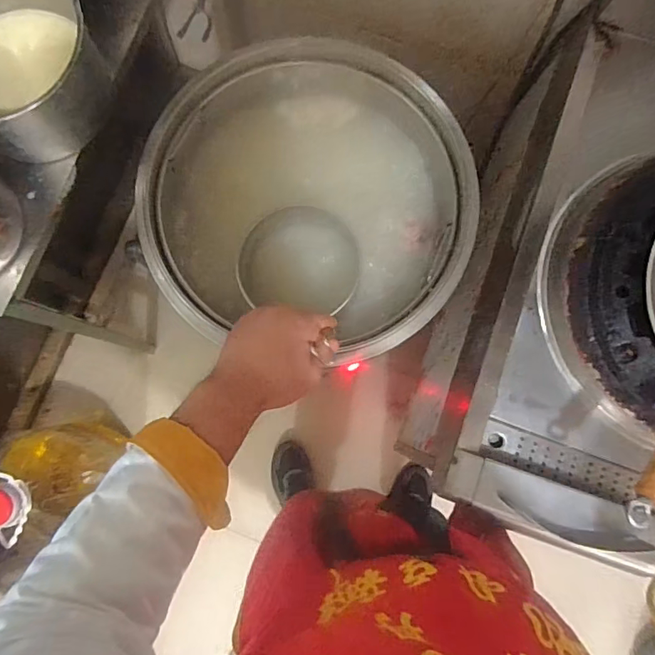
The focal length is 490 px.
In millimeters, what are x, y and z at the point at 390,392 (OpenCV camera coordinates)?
(182, 194, 1483)

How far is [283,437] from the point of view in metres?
1.488

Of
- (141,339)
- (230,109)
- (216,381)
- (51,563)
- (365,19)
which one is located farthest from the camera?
(141,339)

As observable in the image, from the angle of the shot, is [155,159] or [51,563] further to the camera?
[155,159]

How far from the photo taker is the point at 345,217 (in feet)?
2.707

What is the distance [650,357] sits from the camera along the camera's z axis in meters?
0.678

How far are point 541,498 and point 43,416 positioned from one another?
1375 millimetres

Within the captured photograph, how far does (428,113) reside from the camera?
753mm

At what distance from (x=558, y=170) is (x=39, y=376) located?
1.429m

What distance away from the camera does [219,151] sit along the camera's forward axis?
30.74 inches

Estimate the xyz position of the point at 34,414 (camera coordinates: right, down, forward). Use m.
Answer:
(-0.886, 0.264, 1.435)

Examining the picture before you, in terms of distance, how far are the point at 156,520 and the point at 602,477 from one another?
0.647 meters

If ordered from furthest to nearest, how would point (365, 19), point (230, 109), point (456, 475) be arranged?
point (365, 19)
point (230, 109)
point (456, 475)

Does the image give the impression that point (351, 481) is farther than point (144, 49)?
Yes

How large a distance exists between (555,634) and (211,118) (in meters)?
0.762

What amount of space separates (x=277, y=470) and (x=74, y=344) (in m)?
0.727

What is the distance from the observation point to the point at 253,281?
762mm

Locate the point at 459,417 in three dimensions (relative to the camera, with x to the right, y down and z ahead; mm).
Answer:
(194, 134, 749)

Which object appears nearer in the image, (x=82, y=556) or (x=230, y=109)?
(x=82, y=556)

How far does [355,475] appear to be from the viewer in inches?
58.72

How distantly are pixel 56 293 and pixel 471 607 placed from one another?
1411mm

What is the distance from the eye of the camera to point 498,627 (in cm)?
35.3

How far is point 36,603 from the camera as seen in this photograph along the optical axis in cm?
33.4
